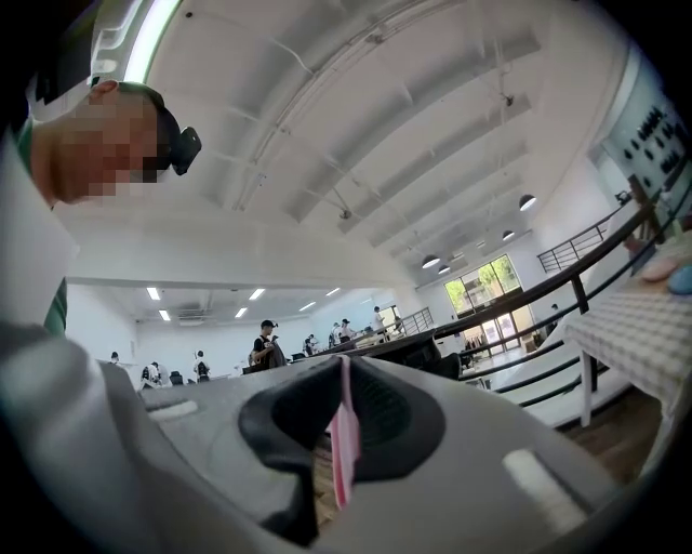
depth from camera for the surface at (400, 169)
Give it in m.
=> Approximately 3.138m
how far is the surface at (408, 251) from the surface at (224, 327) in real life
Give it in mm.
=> Approximately 8885mm
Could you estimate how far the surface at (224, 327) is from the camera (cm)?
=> Approximately 602.2cm
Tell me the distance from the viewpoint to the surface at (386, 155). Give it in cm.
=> Approximately 270.2cm
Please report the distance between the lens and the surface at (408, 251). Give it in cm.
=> Approximately 701.8cm
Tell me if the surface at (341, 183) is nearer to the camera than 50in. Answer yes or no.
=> No
